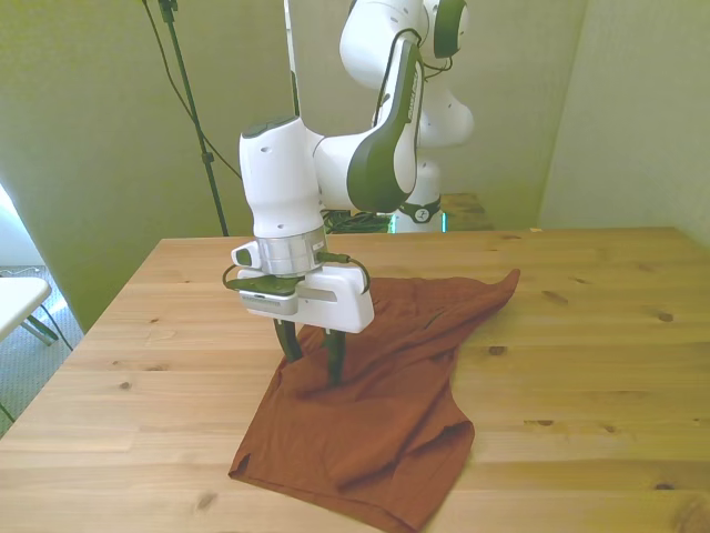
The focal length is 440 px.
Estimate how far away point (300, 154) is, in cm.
49.1
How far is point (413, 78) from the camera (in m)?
0.57
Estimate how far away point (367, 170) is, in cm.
50.2
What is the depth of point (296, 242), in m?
0.51
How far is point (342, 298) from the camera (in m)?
0.52
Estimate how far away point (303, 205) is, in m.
0.51
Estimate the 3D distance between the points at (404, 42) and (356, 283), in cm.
33.3
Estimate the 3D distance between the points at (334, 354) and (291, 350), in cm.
7.9
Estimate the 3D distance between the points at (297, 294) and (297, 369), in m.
0.14
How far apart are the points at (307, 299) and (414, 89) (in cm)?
30.3
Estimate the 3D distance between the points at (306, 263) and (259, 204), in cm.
8.8
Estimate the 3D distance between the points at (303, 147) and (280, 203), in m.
0.07
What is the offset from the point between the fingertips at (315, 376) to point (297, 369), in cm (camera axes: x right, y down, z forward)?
-2.7, -0.8, 1.4
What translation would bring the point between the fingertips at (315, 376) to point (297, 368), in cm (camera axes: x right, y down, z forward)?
-2.7, -0.9, 1.4
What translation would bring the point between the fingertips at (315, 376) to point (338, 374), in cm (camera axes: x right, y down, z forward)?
3.4, -0.9, -2.4
